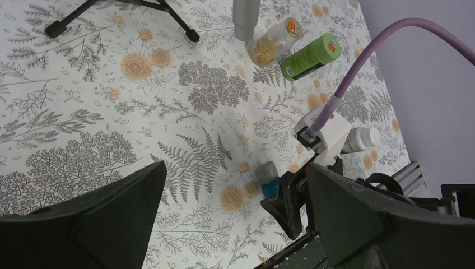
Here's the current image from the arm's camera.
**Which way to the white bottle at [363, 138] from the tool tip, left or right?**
Right.

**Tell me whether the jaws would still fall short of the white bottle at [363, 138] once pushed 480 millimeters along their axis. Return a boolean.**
False

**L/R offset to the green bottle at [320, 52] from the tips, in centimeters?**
Right 14.5 centimeters.

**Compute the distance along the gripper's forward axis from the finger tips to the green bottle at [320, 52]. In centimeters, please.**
30.0 centimeters.

